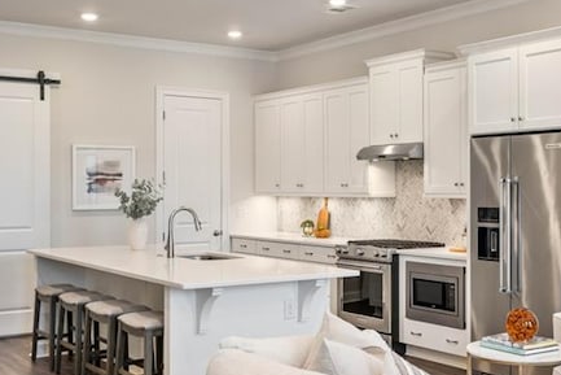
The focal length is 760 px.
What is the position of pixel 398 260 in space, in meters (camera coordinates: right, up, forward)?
(0.95, -0.59, 6.09)

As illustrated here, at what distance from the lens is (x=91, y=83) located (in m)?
7.67

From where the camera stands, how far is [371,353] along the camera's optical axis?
7.88 ft

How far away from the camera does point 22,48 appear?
7.33 m

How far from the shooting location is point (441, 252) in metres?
5.80

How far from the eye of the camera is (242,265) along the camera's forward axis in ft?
17.0

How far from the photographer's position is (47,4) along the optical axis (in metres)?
6.50

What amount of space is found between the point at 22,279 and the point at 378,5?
13.6 ft

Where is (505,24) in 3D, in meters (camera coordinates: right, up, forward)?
(1.78, 1.29, 5.90)

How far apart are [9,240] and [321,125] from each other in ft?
10.3

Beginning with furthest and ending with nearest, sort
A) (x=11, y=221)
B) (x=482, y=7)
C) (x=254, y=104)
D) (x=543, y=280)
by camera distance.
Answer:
1. (x=254, y=104)
2. (x=11, y=221)
3. (x=482, y=7)
4. (x=543, y=280)

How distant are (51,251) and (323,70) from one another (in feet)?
11.0

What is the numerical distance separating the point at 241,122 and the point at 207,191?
882 millimetres

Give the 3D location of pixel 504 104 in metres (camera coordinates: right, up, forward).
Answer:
(1.53, 0.57, 5.11)

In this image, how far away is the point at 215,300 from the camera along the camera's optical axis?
4521mm

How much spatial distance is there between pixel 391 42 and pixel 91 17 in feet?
9.05

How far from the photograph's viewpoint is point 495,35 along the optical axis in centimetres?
597

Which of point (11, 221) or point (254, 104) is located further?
point (254, 104)

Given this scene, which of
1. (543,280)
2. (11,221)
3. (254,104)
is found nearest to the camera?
(543,280)

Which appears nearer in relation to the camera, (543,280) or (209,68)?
(543,280)

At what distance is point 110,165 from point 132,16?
161cm

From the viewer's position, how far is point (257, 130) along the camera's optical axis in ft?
28.2
